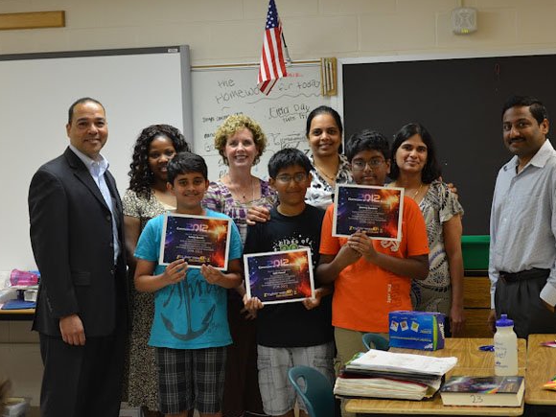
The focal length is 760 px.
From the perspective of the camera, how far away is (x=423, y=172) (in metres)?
3.86

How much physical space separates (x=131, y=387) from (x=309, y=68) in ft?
8.21

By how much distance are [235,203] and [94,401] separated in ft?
3.80

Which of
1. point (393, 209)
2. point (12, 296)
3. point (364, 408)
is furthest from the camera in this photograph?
point (12, 296)

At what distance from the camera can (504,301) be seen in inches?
143

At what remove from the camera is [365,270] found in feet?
11.1

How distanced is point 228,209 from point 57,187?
2.65 ft

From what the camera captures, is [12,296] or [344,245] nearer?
[344,245]

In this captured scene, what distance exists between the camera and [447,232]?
3.82m

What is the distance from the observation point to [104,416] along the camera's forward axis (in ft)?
12.0

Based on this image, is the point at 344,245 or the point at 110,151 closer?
the point at 344,245

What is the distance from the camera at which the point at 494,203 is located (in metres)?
3.93

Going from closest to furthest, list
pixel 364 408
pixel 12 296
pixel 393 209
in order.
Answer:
pixel 364 408 → pixel 393 209 → pixel 12 296

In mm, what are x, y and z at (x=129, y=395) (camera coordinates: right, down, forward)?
(-724, 914, 3747)

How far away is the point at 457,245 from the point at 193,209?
1.34 meters

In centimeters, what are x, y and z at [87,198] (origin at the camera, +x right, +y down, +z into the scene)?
(-87, -4, 351)

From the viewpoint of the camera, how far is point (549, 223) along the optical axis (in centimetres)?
354

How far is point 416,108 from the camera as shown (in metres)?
5.15

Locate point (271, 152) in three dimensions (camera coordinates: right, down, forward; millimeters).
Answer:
(-43, -383, 5274)

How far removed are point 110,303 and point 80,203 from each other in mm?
476

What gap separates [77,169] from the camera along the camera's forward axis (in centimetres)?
355

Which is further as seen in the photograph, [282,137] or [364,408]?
[282,137]

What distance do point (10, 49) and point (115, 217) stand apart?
2393 millimetres
